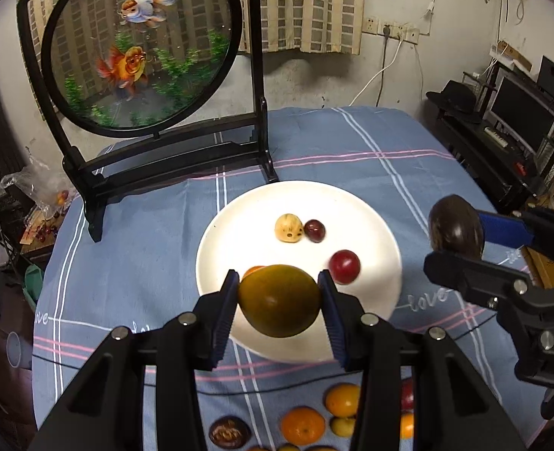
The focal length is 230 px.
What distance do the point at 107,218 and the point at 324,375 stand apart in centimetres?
43.0

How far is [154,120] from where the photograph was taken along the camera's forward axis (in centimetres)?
28.9

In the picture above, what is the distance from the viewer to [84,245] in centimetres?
31.2

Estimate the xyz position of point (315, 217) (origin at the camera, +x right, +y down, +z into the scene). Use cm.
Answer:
(5.6, -1.1, 33.5)

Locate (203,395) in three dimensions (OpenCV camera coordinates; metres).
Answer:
(-0.081, 0.189, 0.200)

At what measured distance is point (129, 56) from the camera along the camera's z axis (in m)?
0.200

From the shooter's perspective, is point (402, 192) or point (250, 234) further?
point (402, 192)

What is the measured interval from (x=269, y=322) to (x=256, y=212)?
0.800 ft

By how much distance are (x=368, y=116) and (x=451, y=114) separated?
0.697 m

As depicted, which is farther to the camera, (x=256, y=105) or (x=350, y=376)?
(x=256, y=105)

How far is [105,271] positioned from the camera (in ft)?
0.945

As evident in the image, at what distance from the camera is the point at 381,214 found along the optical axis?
0.337 metres

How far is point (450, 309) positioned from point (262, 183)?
1.175 ft

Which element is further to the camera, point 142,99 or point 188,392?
point 142,99

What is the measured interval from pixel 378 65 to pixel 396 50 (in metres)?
0.135

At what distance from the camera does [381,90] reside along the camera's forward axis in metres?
0.928

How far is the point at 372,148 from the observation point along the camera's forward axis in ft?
1.388

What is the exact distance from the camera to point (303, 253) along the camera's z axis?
0.306 m

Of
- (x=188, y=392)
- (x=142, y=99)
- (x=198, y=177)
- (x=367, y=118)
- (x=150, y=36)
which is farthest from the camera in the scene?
(x=367, y=118)

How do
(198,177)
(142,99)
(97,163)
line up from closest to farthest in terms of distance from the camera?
1. (142,99)
2. (97,163)
3. (198,177)

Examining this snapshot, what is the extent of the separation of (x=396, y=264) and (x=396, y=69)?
42.39 inches

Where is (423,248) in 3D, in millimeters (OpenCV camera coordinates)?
(218, 37, 299)

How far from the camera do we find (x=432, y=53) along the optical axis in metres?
0.756
